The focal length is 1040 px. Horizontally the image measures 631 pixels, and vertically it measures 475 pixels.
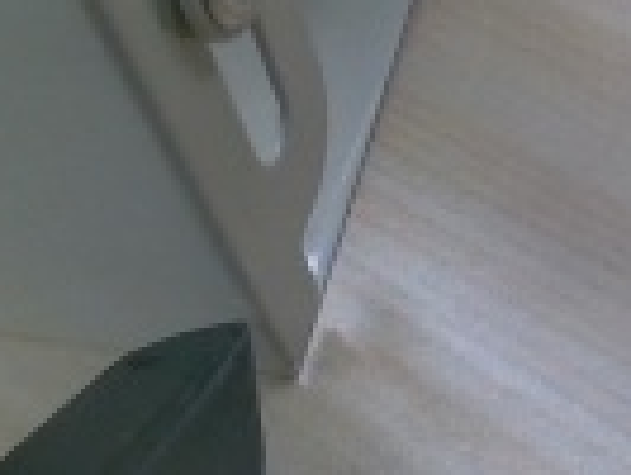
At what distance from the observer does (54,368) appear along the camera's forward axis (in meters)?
0.115

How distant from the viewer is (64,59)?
0.075m

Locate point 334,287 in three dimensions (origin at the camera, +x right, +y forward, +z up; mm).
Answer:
(3, 122, -6)

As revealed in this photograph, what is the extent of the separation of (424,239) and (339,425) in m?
0.025

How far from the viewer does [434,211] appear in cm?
12.4

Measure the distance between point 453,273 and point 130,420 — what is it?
0.169 ft

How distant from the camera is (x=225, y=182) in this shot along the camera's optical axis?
0.086m

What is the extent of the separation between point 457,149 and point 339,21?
27 mm

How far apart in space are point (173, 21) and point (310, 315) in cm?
4.9

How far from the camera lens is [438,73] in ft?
0.445

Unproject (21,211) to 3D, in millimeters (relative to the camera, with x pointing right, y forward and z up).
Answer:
(-23, 93, 2)

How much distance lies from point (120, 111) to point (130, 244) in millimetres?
17

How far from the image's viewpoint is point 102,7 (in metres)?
0.070

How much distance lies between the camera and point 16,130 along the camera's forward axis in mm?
83

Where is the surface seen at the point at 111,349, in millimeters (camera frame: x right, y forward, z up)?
(-19, 110, -11)

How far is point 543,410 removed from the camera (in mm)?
107

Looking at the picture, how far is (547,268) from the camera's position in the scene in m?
0.117
